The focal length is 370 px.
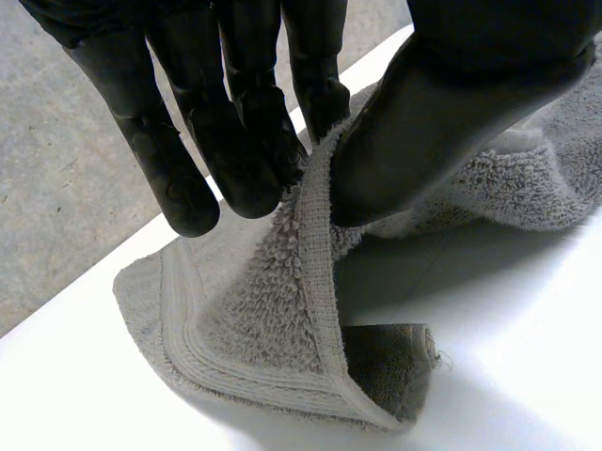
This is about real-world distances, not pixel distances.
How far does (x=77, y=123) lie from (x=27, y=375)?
362mm

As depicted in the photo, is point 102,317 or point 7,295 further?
point 7,295

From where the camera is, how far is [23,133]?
52.3 cm

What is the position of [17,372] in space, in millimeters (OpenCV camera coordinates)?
(-323, 164, 416)

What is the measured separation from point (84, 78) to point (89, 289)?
0.32 metres

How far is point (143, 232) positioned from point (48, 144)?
0.610 feet

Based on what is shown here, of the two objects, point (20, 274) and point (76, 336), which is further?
point (20, 274)

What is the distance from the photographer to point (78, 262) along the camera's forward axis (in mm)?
581

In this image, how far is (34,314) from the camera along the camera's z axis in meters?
0.55

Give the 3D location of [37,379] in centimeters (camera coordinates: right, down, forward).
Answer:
(-27.5, 15.7, 38.0)

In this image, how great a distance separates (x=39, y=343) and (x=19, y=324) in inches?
5.11

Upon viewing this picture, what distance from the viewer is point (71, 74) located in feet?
1.80

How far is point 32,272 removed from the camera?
54.9 cm

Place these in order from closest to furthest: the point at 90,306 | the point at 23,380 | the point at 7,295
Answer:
the point at 23,380 → the point at 90,306 → the point at 7,295

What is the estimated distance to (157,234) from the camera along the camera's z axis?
56.3 centimetres

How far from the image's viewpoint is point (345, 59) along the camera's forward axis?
0.84 m

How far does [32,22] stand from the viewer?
0.52 m
